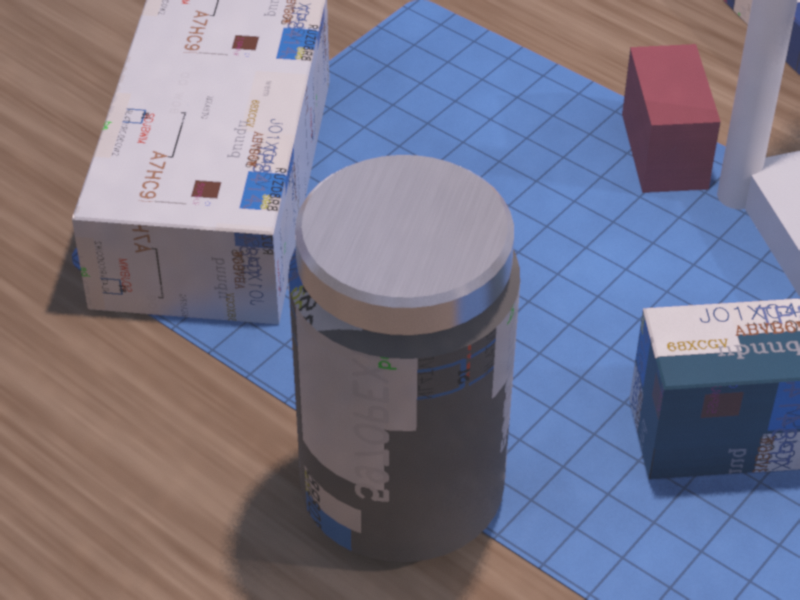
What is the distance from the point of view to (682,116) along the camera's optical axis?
670 mm

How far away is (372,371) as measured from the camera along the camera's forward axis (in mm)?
497

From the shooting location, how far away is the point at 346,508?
549mm

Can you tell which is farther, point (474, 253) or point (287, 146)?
point (287, 146)

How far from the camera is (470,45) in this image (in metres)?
0.756

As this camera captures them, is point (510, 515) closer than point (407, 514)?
No

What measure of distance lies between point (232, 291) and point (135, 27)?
0.186m

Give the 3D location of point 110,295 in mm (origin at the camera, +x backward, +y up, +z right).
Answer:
(-639, 2, -106)

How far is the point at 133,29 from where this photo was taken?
0.764m

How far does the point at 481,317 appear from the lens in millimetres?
497

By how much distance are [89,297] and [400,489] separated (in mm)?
167

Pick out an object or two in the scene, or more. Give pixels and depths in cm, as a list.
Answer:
- jar [403,354]: 49.1 cm

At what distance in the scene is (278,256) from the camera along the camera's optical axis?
62.5cm

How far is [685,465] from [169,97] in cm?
23.6

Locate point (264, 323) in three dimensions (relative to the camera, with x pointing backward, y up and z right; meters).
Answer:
(-0.642, -0.009, -0.050)

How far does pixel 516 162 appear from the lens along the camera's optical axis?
2.309 feet

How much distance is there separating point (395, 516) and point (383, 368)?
0.069 metres

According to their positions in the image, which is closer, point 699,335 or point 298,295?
point 298,295
